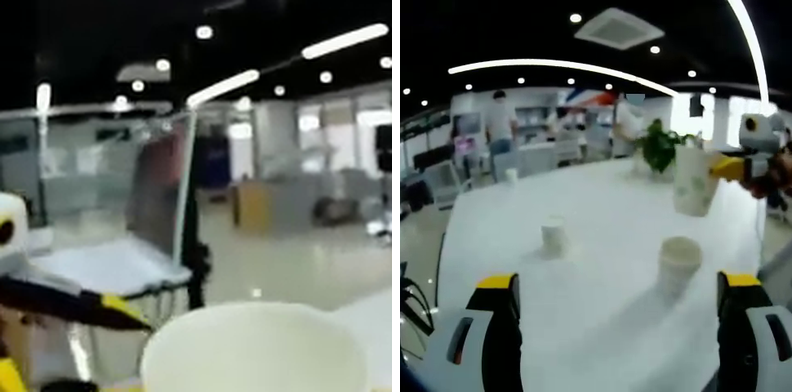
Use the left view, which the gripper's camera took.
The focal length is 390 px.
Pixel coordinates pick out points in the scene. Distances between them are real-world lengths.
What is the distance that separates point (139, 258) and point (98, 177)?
6.363m

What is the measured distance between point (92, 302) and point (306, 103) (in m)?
6.059

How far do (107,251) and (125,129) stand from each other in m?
6.357

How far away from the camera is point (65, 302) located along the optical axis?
33.4cm

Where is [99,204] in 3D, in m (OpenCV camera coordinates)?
(-1.720, 0.149, 6.855)

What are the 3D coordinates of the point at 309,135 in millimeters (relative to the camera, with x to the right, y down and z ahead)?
(1786, -980, 5941)

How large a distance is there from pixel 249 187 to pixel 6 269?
553.6 cm

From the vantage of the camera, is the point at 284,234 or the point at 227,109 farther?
the point at 227,109

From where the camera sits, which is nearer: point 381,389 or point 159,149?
point 381,389

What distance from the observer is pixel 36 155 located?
21.522 feet

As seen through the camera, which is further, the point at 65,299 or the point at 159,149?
the point at 159,149

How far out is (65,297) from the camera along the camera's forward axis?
1.100 feet

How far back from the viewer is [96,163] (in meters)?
6.811

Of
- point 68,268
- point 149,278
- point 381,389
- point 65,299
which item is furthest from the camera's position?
point 68,268

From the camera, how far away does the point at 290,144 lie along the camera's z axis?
6.011m

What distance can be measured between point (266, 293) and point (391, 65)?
431.3 centimetres

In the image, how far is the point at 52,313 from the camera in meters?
0.333

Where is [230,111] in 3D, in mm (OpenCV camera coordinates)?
(539, -1356, 6121)

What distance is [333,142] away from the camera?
19.225 feet

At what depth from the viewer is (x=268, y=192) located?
5.508 m

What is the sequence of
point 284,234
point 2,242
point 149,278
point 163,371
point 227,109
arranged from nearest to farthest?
point 163,371, point 2,242, point 149,278, point 284,234, point 227,109

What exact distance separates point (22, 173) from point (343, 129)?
552.4cm

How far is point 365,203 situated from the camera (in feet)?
18.884
